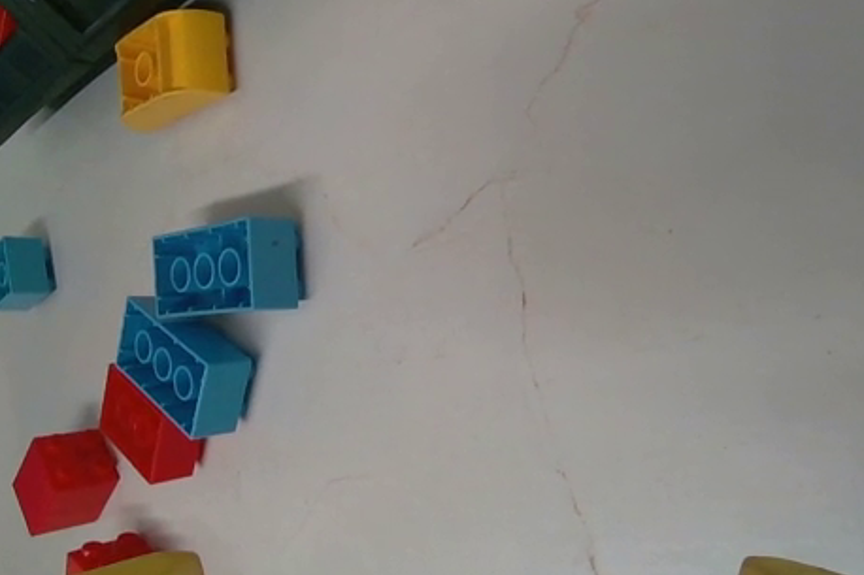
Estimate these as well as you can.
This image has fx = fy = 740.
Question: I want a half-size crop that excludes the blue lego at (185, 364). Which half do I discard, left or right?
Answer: left

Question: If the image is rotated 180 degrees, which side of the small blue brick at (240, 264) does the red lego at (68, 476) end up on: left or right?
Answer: right

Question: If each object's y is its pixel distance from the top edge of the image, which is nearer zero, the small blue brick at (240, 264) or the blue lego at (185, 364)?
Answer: the small blue brick

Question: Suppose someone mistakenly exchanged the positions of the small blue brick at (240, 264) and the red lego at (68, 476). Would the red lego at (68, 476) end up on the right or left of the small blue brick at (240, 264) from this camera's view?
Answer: right

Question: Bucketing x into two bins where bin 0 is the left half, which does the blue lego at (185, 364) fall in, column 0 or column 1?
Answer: column 0

